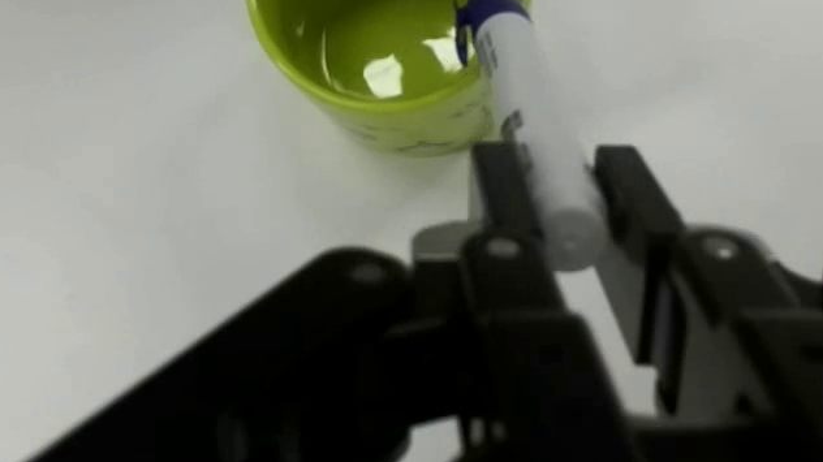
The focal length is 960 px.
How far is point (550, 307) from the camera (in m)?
0.106
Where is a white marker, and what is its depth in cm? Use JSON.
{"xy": [567, 195], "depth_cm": 15.6}
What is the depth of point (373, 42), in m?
0.356
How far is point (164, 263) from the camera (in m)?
0.364
